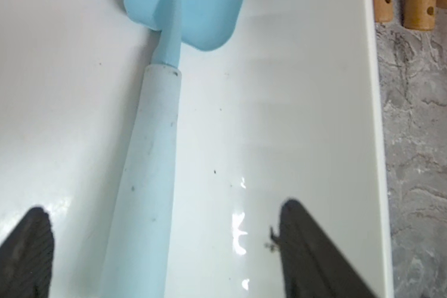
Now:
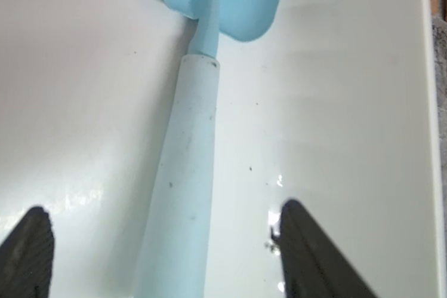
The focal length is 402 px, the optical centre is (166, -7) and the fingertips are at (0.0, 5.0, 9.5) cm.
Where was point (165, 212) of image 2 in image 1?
[127, 214]
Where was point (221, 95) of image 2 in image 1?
[182, 102]
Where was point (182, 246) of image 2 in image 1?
[145, 246]
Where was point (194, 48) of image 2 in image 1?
[157, 58]
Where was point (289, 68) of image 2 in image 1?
[249, 75]
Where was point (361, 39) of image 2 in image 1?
[313, 47]
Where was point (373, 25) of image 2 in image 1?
[323, 33]
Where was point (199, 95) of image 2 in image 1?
[160, 102]
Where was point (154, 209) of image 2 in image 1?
[118, 212]
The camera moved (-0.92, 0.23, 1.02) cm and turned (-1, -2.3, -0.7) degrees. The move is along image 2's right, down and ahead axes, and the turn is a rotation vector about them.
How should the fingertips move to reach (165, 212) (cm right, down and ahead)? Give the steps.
In image 1: (127, 214)
Lens distortion: small
With the camera's turn undone = (127, 214) rotated by (1, 2.3, 0.7) degrees = (141, 204)
Shift in x = 141 − 165 = -24 px
Pixels from centre = 141 − 166 = -25 px
Depth = (focal length × move right − pixels from centre × move ahead) / shift = (402 × (-0.92) − (-25) × 1.02) / (-24) = (-369.84 − (-25.5)) / (-24) = -344.34 / (-24) = 14.3 cm
Right of the camera ≈ 0.0 cm
Down from the camera ≈ 7.3 cm
From the fingertips = (right, down, depth) − fingertips = (0.0, 7.3, 14.3) − (0.0, 5.0, 9.5) = (0.0, 2.3, 4.8) cm
Would the fingertips close on that exact spot? no
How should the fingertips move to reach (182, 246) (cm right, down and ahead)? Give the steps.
In image 1: (145, 246)
Lens distortion: small
With the camera's turn undone = (145, 246) rotated by (1, 2.3, 0.7) degrees = (158, 236)
Shift in x = 158 − 182 = -24 px
Pixels from centre = 158 − 166 = -8 px
Depth = (focal length × move right − pixels from centre × move ahead) / shift = (402 × (-0.92) − (-8) × 1.02) / (-24) = (-369.84 − (-8.16)) / (-24) = -361.68 / (-24) = 15.1 cm
Right of the camera ≈ 0.6 cm
Down from the camera ≈ 8.9 cm
From the fingertips = (right, down, depth) − fingertips = (0.6, 8.9, 15.1) − (0.0, 5.0, 9.5) = (0.6, 3.9, 5.6) cm
Would the fingertips close on that exact spot? no
